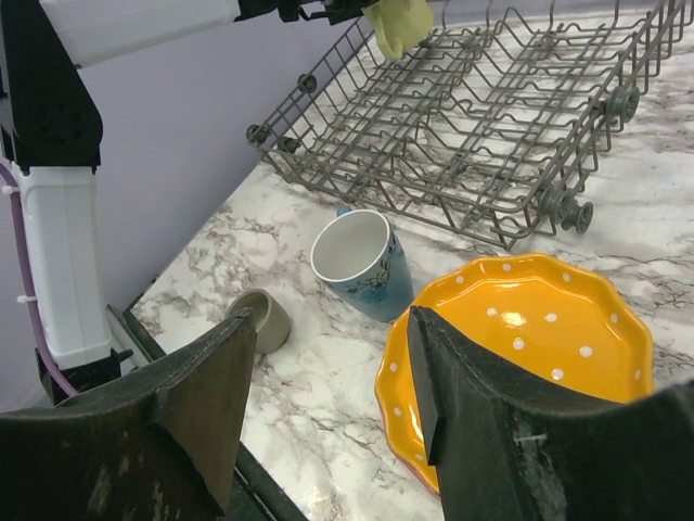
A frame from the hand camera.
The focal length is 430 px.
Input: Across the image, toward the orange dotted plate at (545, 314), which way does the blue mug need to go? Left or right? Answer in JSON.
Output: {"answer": "right"}
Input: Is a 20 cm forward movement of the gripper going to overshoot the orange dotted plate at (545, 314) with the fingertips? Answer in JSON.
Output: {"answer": true}
